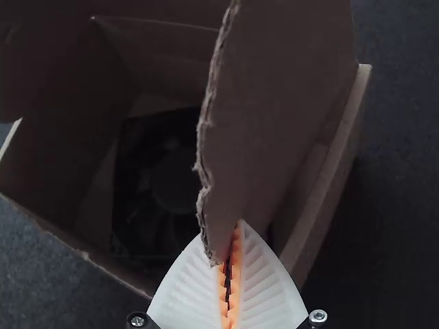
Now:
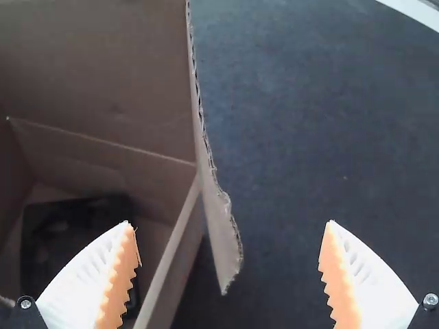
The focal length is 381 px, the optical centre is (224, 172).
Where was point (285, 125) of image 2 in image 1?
[393, 14]
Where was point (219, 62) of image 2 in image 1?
out of view
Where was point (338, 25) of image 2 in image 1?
out of view
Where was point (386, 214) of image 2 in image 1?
out of view
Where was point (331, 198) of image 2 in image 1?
out of view
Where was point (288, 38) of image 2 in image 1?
out of view
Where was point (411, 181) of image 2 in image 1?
out of view
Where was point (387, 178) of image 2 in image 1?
out of view
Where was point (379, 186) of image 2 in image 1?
out of view
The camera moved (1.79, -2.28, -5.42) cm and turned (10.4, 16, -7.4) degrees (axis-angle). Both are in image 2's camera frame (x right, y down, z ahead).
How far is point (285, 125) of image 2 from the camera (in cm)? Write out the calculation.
Same point in image 1: (393, 14)
Lens distortion: too large to triangulate
Depth by eye: about 38.9 cm
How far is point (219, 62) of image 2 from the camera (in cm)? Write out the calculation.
Same point in image 1: out of view, so can't triangulate
Depth by eye: about 44.8 cm
